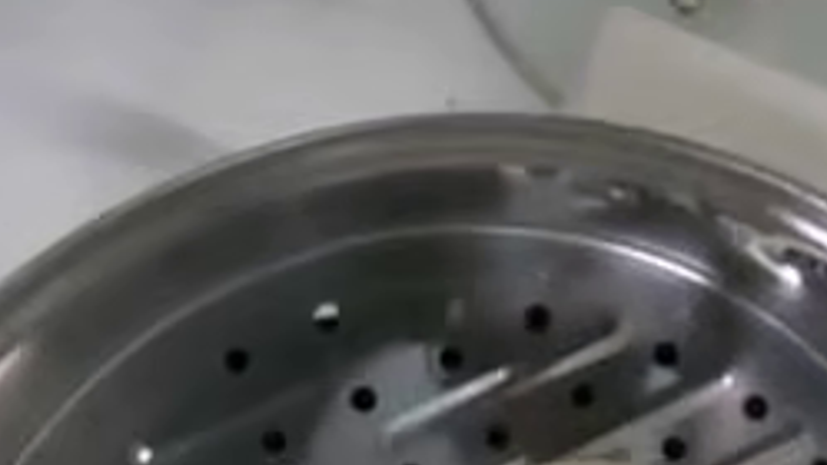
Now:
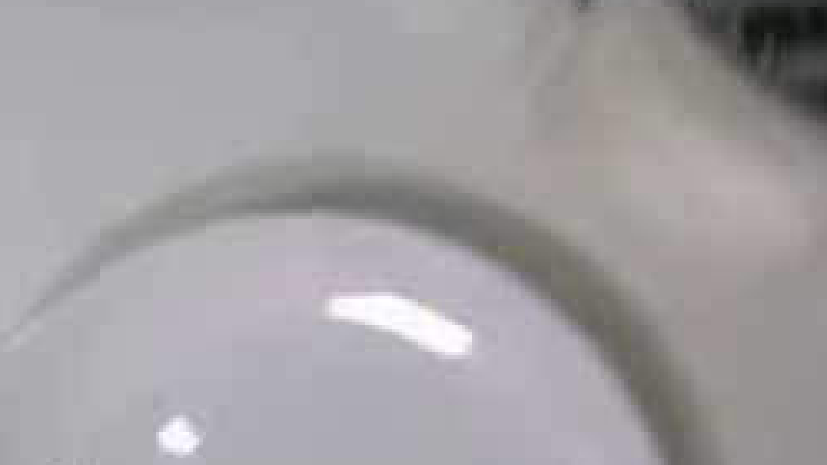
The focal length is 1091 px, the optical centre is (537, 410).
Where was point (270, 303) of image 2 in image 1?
out of view
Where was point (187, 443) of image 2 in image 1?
out of view
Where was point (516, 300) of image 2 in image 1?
out of view
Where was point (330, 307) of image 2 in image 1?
out of view
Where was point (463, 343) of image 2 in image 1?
out of view
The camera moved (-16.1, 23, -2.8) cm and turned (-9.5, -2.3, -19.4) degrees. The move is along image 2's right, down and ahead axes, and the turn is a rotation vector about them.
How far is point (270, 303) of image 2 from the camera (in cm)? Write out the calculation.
Same point in image 1: out of view, so can't triangulate
Depth by eye ~ 45.0 cm
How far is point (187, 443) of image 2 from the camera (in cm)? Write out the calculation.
Same point in image 1: out of view, so can't triangulate
Depth by eye ~ 46.0 cm
